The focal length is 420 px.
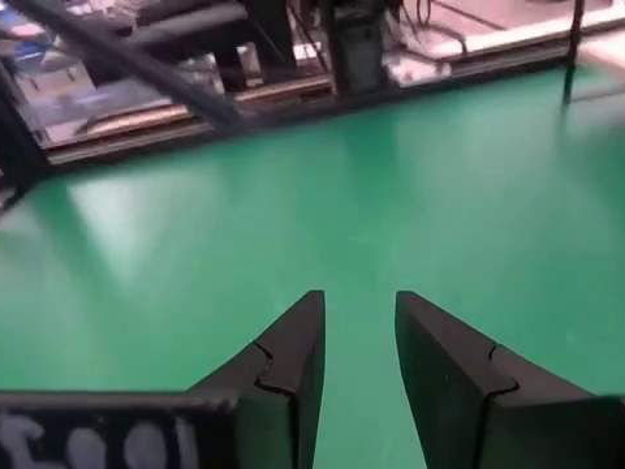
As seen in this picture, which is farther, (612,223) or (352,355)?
(612,223)

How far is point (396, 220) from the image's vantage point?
266 millimetres

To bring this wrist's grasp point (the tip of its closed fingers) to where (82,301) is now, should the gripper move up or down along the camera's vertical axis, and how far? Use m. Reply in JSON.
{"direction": "down", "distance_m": 0.023}

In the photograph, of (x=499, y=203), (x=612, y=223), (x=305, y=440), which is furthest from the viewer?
(x=499, y=203)

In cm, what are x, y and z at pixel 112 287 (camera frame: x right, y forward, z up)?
(-12.8, 27.1, -3.4)

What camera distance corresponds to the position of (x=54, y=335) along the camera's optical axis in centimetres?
24.5

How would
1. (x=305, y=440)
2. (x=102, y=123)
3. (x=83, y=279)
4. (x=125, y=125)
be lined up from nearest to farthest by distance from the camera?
(x=305, y=440), (x=83, y=279), (x=125, y=125), (x=102, y=123)

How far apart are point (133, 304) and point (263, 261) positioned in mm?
82

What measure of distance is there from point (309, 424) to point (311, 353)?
0.014 m

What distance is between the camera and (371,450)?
157mm

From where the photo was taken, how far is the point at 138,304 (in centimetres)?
25.3

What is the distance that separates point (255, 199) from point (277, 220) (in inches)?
1.50

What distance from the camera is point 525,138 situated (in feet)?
1.036

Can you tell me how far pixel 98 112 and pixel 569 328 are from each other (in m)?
0.577

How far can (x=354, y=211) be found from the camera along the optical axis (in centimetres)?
28.4

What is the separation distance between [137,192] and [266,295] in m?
0.201

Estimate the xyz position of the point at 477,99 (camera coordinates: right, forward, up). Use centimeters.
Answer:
(15.3, 38.7, 12.5)

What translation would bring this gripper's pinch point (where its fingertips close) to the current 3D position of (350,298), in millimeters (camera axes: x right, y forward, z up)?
(7, 112, -15)

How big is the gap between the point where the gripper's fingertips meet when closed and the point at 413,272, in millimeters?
126

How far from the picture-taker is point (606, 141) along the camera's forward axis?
0.954ft

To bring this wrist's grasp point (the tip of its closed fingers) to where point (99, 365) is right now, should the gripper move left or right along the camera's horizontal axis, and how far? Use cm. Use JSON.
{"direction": "left", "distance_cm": 12.3}

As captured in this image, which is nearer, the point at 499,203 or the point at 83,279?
the point at 499,203

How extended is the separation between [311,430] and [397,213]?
205 mm

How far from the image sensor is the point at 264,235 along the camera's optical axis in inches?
11.13

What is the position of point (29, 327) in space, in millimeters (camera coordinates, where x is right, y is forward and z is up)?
(-172, 256, -56)

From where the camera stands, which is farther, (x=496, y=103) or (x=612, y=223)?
(x=496, y=103)

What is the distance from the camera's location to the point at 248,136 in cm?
42.2
